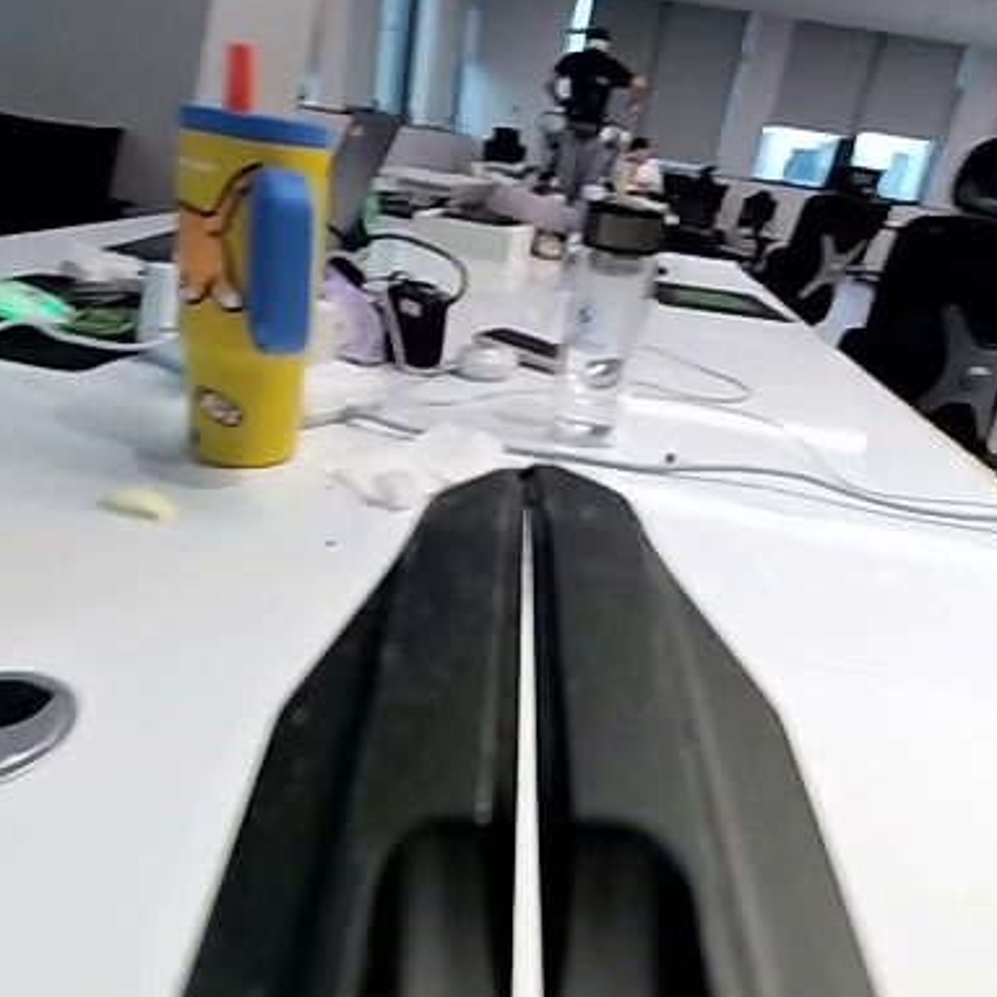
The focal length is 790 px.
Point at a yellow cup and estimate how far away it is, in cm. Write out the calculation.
Location: (251, 167)
Edges: (238, 467), (256, 116)
Size in the image = √((256 - 238)² + (467 - 116)²) = 351 px
Actual size ≈ 20.7 cm
Distance = focal length × actual size / size in the image = 790 × 20.7 / 351 = 46.6 cm
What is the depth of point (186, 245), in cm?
46.0
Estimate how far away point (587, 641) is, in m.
0.064
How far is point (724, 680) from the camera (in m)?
0.063
